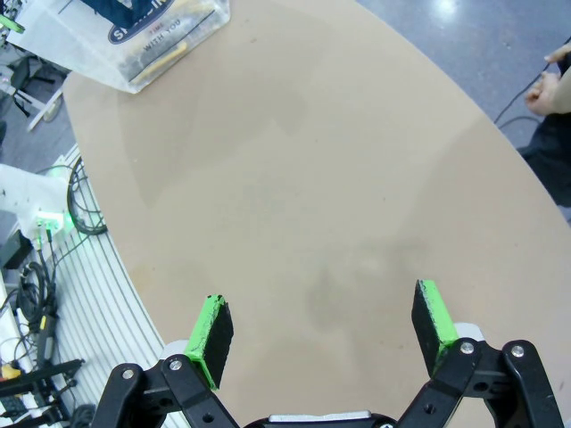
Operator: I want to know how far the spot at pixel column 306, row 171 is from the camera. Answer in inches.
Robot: 17.9in
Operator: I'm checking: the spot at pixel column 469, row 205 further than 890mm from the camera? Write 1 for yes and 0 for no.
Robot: 0
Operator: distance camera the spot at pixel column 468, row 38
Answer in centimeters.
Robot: 133.4cm
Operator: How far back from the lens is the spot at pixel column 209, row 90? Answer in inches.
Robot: 20.7in
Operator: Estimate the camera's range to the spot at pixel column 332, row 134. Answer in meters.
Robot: 0.463m
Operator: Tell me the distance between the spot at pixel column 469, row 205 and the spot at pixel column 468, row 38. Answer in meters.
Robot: 1.484m
